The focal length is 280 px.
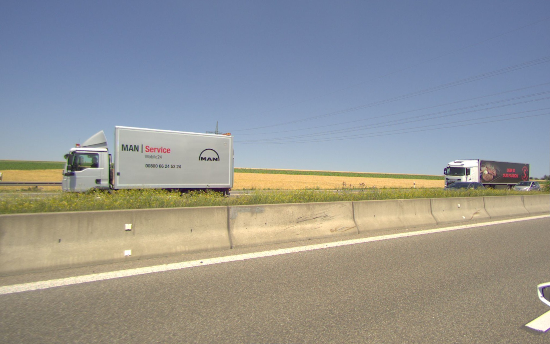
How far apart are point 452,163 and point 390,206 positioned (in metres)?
32.0

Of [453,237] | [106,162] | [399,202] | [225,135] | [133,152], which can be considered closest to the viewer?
[453,237]

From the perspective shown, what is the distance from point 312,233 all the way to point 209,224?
2.44 metres

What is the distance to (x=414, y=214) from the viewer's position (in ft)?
29.0

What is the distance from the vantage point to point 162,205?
5490mm

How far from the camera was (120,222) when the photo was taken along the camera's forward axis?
15.7 ft

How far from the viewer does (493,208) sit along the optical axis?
37.3 feet

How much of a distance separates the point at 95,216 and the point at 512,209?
49.4 ft

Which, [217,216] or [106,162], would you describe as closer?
[217,216]

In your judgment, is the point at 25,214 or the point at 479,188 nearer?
the point at 25,214

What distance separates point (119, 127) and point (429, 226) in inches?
479

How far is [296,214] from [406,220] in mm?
3915

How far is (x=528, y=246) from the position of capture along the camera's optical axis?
6.16m

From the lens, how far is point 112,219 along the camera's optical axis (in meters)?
4.74

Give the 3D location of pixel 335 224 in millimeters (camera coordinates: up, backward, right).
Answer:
(-1233, -7161, 1485)

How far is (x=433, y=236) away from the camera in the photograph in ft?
23.1

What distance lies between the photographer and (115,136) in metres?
12.1

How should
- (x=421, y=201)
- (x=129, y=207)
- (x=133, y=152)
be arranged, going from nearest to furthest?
(x=129, y=207), (x=421, y=201), (x=133, y=152)

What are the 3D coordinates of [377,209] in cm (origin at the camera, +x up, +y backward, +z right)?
(-97, -804, 286)

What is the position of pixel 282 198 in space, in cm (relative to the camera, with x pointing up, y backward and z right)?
(-60, -707, 14)

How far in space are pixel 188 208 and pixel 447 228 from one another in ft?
23.7

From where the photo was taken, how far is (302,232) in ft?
21.3

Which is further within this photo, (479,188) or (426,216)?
(479,188)
